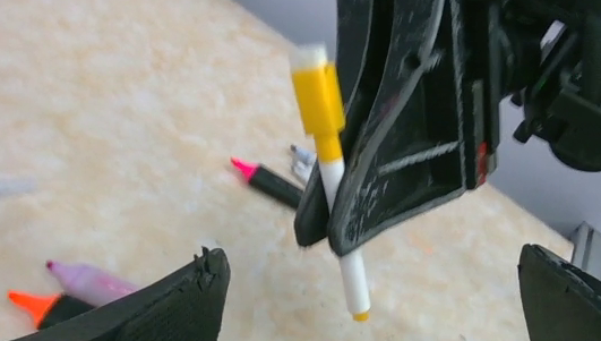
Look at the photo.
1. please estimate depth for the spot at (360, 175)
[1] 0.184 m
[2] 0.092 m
1
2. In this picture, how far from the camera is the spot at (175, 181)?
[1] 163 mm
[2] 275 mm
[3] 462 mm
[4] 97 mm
3
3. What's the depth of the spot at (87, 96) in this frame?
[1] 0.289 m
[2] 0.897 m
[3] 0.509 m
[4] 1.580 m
3
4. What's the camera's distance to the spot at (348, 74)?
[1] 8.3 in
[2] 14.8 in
1
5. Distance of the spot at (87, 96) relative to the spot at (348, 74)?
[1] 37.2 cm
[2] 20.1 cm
1
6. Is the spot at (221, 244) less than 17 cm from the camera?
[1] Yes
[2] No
2
